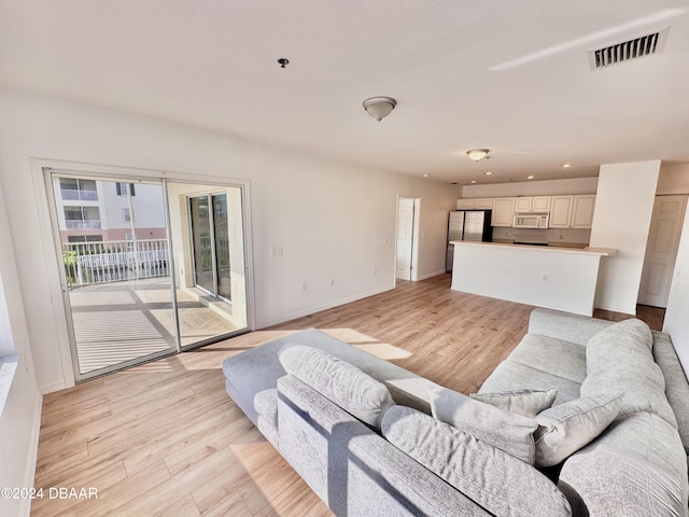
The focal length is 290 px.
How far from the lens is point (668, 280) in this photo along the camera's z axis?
16.4 ft

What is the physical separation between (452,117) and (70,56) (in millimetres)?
2846

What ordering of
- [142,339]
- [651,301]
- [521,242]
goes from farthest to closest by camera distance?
[521,242] > [651,301] > [142,339]

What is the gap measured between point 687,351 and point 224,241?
15.7 ft

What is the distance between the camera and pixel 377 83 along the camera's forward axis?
2.03 meters

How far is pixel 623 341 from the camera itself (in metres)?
1.96

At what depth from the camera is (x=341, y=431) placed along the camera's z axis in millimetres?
1315

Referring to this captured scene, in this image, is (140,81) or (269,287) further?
(269,287)

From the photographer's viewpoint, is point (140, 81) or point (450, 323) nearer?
point (140, 81)

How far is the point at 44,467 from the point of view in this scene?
5.89 feet

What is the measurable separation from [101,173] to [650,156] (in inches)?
267

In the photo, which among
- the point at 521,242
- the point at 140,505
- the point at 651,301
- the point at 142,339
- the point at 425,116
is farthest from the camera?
the point at 521,242

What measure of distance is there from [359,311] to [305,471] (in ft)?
10.6

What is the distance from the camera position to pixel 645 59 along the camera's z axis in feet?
5.51

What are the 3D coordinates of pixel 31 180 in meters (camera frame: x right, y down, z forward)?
(-2.52, -0.63, 2.31)

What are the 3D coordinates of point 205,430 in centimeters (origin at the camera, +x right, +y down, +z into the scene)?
(-103, 127, 212)

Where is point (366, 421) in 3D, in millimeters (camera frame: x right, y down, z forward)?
(105, 779, 1368)

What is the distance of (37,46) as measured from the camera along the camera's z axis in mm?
1640

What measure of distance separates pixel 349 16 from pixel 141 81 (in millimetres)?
1631

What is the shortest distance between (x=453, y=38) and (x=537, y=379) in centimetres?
222

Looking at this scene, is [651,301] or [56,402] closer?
[56,402]

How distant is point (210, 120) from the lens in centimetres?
283

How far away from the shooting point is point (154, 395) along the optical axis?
8.25 feet
